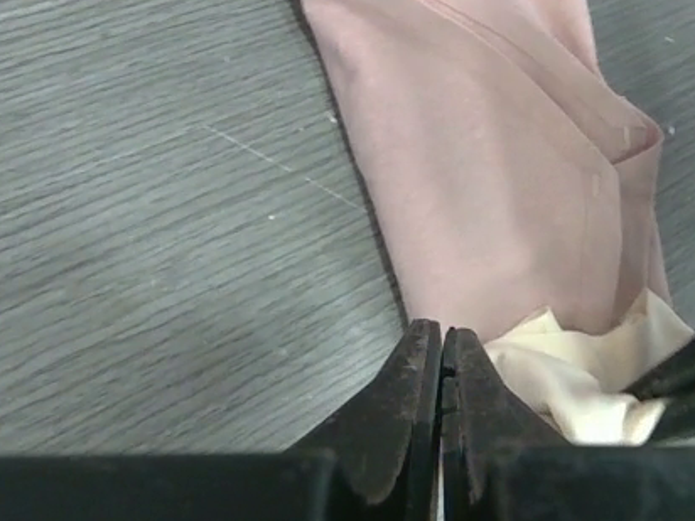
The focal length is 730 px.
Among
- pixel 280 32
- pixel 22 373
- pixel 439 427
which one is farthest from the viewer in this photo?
pixel 280 32

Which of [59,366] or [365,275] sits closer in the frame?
[59,366]

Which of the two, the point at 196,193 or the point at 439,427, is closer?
the point at 439,427

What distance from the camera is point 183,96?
0.195 m

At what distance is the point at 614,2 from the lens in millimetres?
242

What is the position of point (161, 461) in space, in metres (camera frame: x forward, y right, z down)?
(0.036, -0.009, 0.009)

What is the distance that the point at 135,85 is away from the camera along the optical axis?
0.191 meters

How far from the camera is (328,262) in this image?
0.205 metres

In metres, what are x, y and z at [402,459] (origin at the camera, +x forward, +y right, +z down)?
(0.078, 0.006, 0.021)

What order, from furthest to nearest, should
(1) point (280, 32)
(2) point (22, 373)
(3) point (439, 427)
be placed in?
1. (1) point (280, 32)
2. (2) point (22, 373)
3. (3) point (439, 427)

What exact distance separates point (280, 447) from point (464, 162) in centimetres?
9.5

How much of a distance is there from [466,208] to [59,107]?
10.9 cm

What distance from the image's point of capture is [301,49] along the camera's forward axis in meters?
0.205

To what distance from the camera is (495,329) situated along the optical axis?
0.213 metres

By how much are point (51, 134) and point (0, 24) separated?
0.090ft

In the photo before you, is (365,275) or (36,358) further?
(365,275)

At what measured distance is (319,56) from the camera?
20.7 cm

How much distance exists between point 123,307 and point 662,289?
166 mm

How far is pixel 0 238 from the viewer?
0.592 ft

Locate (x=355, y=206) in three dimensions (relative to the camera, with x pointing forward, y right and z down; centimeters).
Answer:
(20.8, 0.3, -1.5)

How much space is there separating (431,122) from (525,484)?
18.3cm

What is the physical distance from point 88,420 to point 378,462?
126mm

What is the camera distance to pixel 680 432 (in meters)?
0.183
